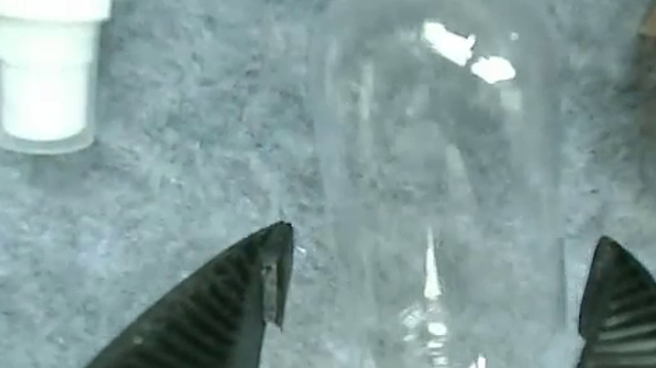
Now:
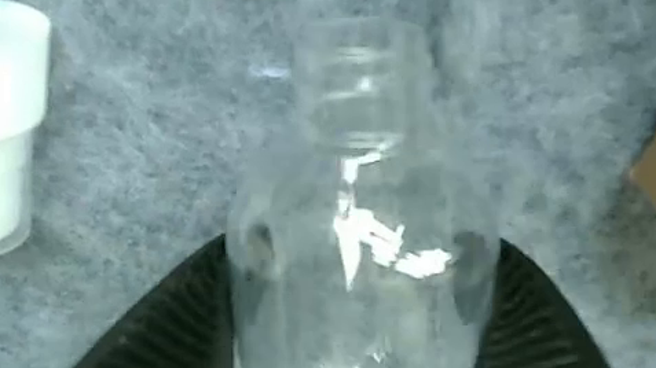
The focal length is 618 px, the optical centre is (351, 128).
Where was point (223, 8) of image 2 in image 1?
out of view
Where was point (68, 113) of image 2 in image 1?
[127, 25]
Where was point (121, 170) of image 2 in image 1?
[176, 82]
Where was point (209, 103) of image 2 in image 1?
[256, 5]
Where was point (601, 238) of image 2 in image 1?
[627, 111]
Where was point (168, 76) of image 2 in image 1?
out of view
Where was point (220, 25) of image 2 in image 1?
out of view
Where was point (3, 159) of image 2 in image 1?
[75, 50]
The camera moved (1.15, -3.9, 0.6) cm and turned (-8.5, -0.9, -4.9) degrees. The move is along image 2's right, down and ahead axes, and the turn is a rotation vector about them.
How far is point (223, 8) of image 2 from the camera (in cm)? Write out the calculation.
Same point in image 1: out of view, so can't triangulate
Estimated depth ≈ 10.4 cm
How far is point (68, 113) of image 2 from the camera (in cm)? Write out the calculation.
Same point in image 1: (127, 25)
Lens distortion: small
Without the rotation = (127, 25) rotated by (8.5, 0.9, 4.9) degrees = (143, -91)
Parallax in y = -91 - 113 = -204 px
Pixels from centre = -91 - 128 = -219 px
Depth = (focal length × move down - pixels from centre × move ahead) / parallax = (618 × (-3.9) - (-219) × 0.6) / (-204) = (-2410.2 - (-131.4)) / (-204) = -2278.8 / (-204) = 11.2 cm
